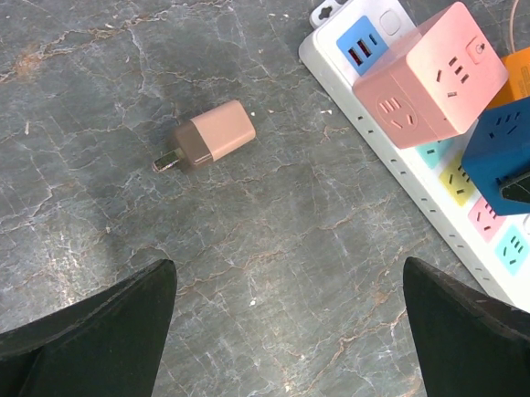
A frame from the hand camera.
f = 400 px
**If the pink cube located at x=425, y=91 and the small tan charger located at x=207, y=137 were packed into a tray keeping their left-to-right order from the photo, which end would the pink cube located at x=425, y=91 go in, right or left?**
Right.

**If this photo were flipped left to right, would the white power strip located at x=511, y=253 appear to the left or right of the small tan charger located at x=207, y=137?**
Left.

**A vertical line sweeps across the photo from left to right. Which does it reach last, the white power strip located at x=511, y=253 or the pink cube located at x=425, y=91?**
The white power strip.

